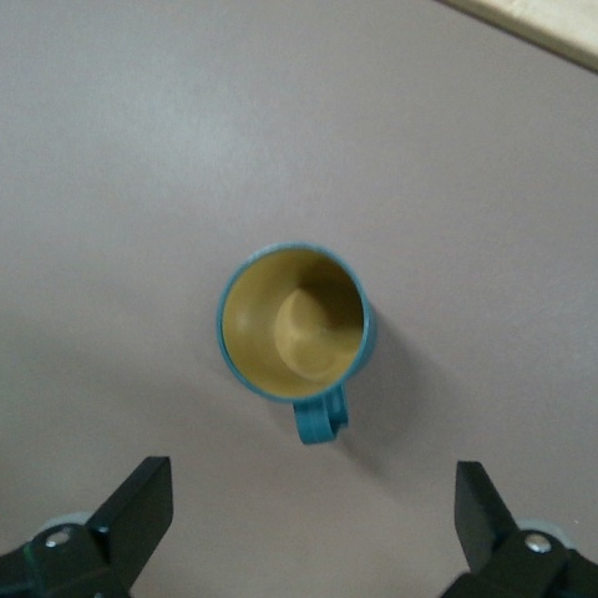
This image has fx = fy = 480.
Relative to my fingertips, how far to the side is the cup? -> Left 2.6 cm
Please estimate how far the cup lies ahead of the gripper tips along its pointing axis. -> 18.9 cm
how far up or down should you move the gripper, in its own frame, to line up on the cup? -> Up 3.8 cm
